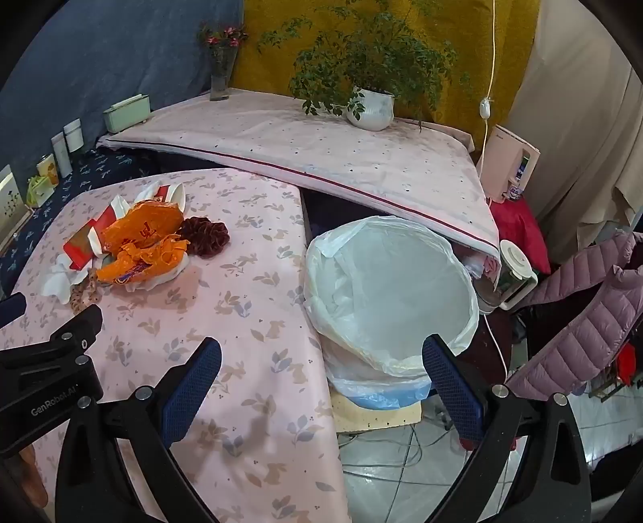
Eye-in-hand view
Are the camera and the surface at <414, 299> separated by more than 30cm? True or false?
True
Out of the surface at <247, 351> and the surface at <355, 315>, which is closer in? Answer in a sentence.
The nearer one is the surface at <247, 351>.
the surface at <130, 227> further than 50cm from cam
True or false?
False
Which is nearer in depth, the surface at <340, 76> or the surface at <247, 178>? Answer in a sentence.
Pretty sure it's the surface at <247, 178>.
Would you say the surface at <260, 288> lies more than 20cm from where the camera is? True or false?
True
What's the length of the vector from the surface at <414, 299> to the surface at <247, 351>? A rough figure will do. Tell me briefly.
Estimated: 33cm.
